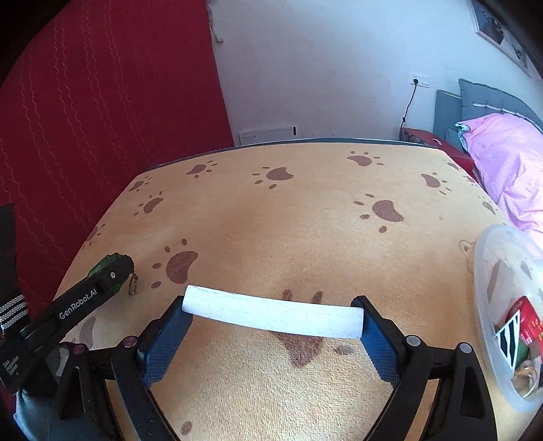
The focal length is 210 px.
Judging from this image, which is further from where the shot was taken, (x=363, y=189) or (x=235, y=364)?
(x=363, y=189)

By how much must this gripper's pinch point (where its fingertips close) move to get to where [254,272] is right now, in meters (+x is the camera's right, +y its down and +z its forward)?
(-0.018, -0.005, 0.064)

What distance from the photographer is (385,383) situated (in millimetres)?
107

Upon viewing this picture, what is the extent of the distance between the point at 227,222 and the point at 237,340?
143 mm

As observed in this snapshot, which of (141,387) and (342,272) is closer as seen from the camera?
(141,387)

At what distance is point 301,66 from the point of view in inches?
38.99

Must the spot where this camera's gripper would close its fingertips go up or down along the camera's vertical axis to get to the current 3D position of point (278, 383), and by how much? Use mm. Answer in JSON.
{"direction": "down", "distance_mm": 65}

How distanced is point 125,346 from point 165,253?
18.4 centimetres

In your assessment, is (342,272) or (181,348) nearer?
(181,348)

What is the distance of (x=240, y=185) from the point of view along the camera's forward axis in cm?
30.3

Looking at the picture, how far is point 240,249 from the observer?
0.705ft

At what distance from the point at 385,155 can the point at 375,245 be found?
23.9 centimetres

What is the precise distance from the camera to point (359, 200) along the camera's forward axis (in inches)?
9.60

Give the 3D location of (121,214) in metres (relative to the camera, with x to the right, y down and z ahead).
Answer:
(-0.286, -0.046, 0.319)

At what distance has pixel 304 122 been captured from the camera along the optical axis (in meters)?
1.272

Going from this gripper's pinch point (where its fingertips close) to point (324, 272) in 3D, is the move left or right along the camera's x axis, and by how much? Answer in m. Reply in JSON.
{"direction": "right", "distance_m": 0.045}

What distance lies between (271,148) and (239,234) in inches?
9.45

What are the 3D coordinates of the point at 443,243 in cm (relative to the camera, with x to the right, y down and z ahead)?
(19.4, 0.5, 17.9)

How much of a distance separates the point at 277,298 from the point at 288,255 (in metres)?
0.046

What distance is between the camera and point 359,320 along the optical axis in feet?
0.292

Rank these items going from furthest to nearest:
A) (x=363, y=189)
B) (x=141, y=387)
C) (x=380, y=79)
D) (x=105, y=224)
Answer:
(x=380, y=79) → (x=105, y=224) → (x=363, y=189) → (x=141, y=387)

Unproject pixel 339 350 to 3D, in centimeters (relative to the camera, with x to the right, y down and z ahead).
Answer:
(4.9, 8.2, 13.3)

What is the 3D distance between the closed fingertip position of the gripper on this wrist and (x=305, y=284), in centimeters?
5.4

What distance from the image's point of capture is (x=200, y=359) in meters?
0.139

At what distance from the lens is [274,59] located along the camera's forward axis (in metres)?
0.968

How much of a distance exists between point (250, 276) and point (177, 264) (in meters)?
0.088

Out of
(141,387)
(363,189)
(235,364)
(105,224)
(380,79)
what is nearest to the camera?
(141,387)
